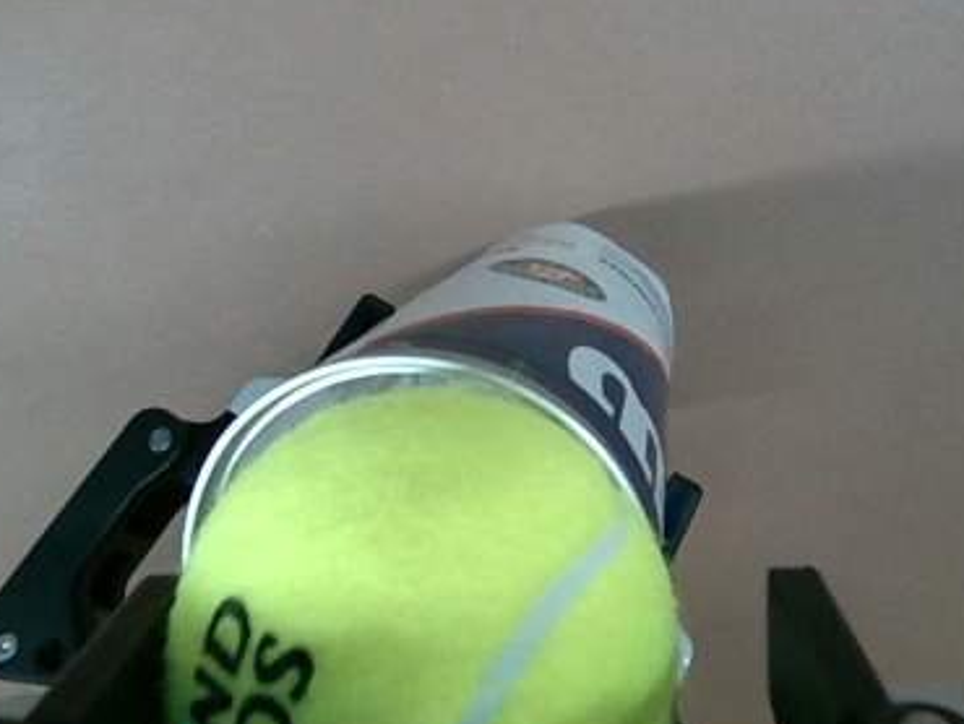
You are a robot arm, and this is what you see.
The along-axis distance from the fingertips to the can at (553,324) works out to 2.1 cm.
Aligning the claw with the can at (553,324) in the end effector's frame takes 1.2 cm to the right and 4.0 cm up.
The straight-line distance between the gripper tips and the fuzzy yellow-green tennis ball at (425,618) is 4.7 cm.
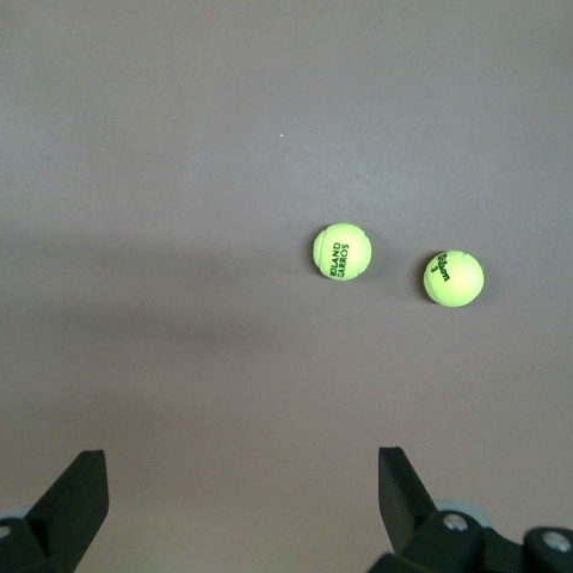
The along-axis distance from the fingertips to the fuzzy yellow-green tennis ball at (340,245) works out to 37.2 cm.
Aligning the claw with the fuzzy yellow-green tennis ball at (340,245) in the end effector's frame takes 9.1 cm to the right and 6.6 cm up.
